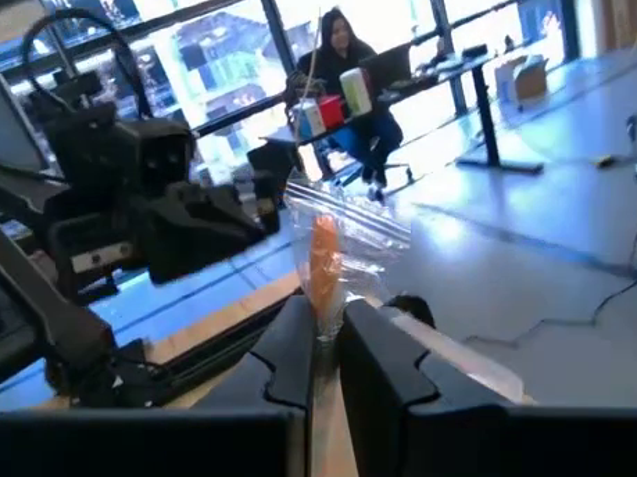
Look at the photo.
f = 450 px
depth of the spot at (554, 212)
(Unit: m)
2.44 meters
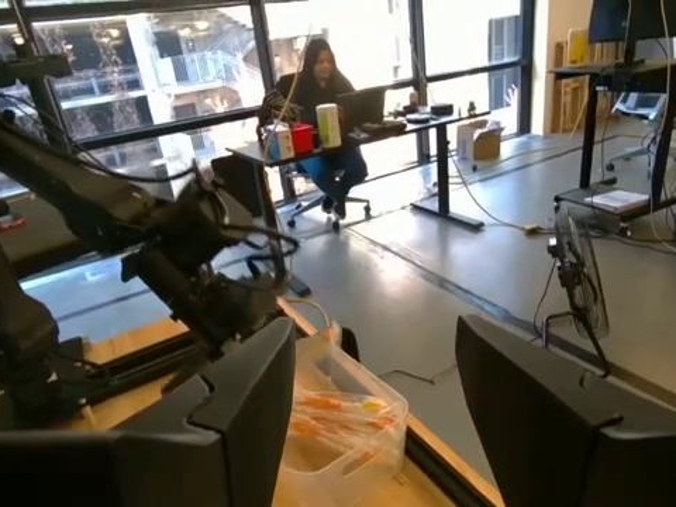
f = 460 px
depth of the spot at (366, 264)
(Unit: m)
2.93 meters
